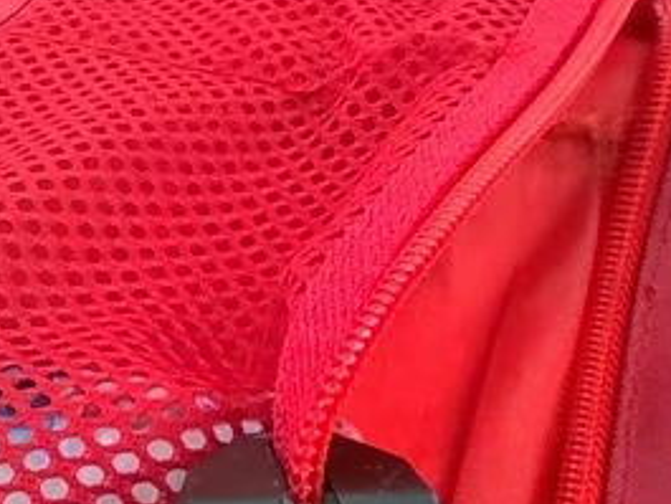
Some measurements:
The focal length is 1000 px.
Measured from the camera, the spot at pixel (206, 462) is 8.7 cm away.
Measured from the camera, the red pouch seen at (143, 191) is 13.1 cm away.
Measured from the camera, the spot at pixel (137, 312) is 11.6 cm away.
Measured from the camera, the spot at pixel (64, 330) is 10.9 cm away.
